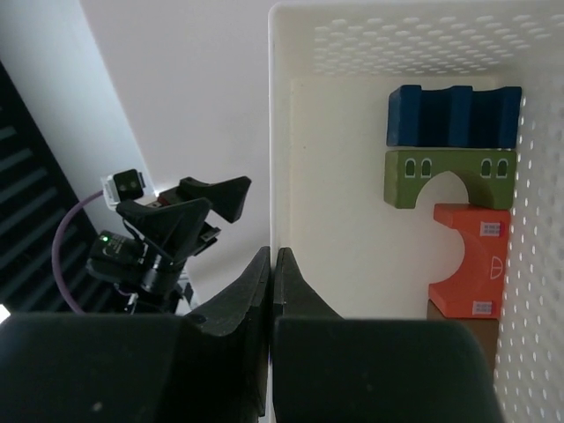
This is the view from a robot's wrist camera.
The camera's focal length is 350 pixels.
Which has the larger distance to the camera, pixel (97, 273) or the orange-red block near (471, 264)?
Pixel (97, 273) is further away.
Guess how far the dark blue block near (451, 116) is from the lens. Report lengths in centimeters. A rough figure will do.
About 19 centimeters.
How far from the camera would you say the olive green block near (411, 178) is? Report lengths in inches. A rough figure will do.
About 8 inches.
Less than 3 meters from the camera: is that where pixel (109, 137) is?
Yep.
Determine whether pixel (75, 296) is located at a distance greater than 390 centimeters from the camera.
Nope.
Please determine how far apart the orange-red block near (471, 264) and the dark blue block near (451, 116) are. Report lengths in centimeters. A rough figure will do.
About 9 centimeters.
